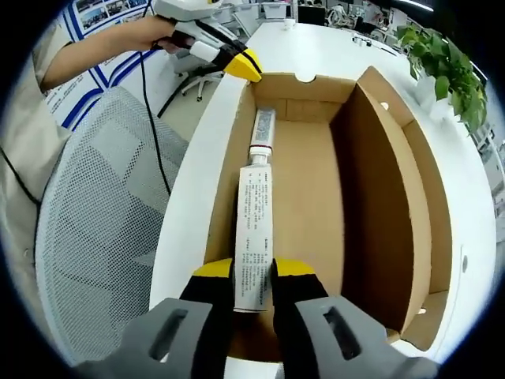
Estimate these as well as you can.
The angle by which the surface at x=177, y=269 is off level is 0°.
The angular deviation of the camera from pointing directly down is 26°.
